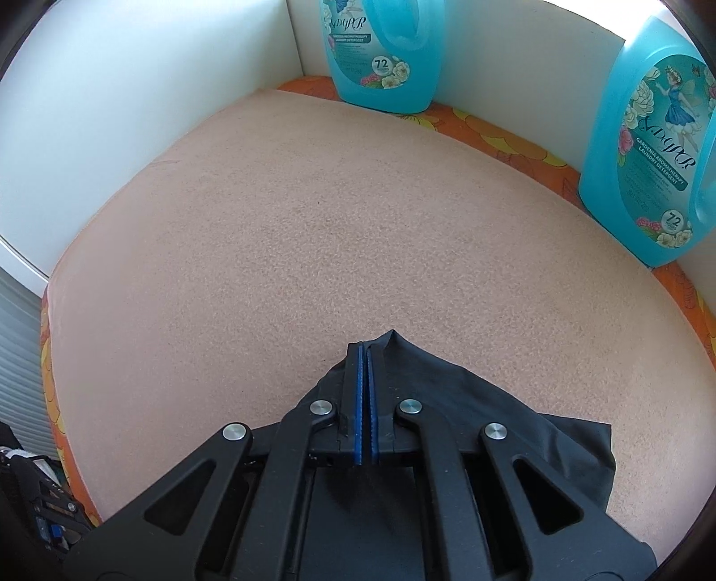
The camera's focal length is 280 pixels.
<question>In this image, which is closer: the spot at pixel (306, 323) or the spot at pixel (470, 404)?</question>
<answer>the spot at pixel (470, 404)</answer>
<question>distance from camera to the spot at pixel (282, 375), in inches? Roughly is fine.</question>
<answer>about 6 in</answer>
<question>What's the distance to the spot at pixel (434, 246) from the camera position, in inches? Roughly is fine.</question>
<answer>about 7 in</answer>
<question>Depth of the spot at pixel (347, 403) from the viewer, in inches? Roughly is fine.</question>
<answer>about 3 in</answer>
